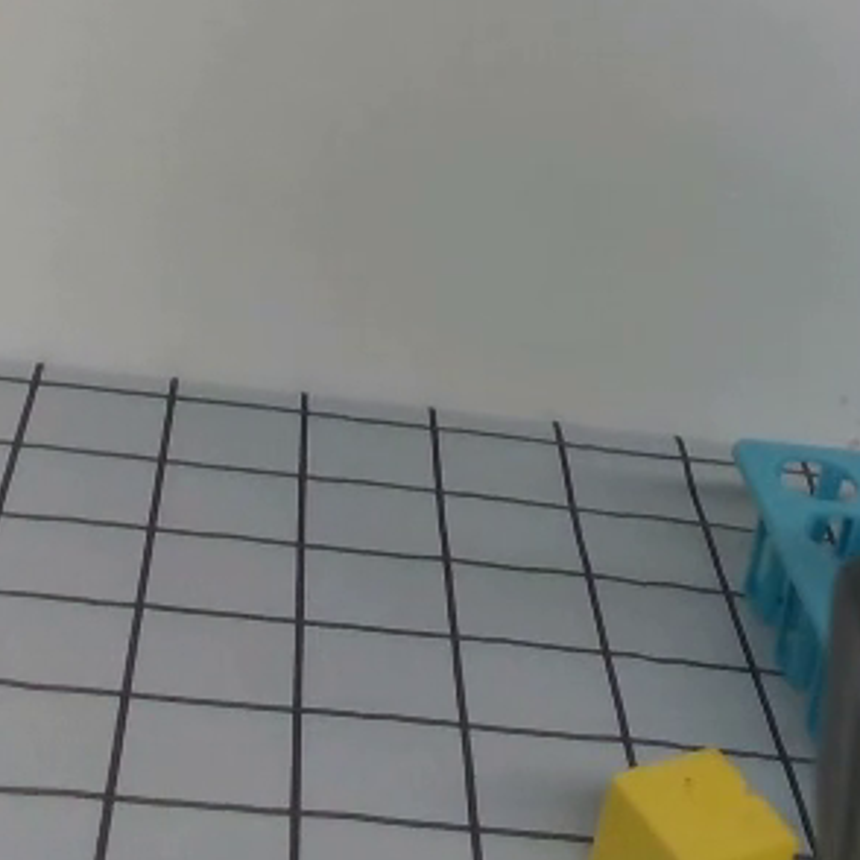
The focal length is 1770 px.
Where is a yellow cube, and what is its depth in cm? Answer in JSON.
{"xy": [694, 855], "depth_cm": 45.4}
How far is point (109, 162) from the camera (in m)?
0.66
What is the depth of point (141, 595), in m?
0.58
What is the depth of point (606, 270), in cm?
68.9
